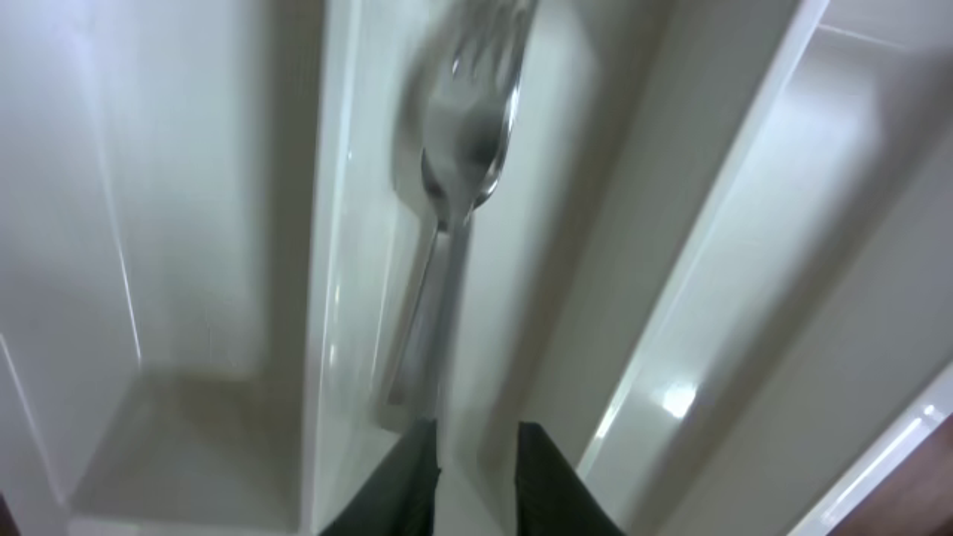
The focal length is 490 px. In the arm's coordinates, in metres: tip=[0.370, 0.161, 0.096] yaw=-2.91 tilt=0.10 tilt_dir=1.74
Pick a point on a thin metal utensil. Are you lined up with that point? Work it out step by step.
Thin metal utensil: pixel (474, 97)
Spot straight below the gripper: (475, 225)
Gap right in the picture ≈ 0.000 m
Gap up in the picture ≈ 0.047 m
Picture right, in the arm's axes = (cos(yaw), sin(yaw)) = (cos(-2.91), sin(-2.91)) = (-0.973, -0.230)
Picture up, in the arm's axes = (-sin(yaw), cos(yaw)) = (0.230, -0.973)
Move = gap right · picture right + gap up · picture up = 0.000 · (-0.973, -0.230) + 0.047 · (0.230, -0.973) = (0.011, -0.046) m
New position = tip + move = (0.370, 0.161) + (0.011, -0.046) = (0.381, 0.115) m
Length of the move = √(0.011² + (-0.046)²) = 0.047 m
Lined up (within 0.02 m)? 0.047 ≥ 0.02, so no
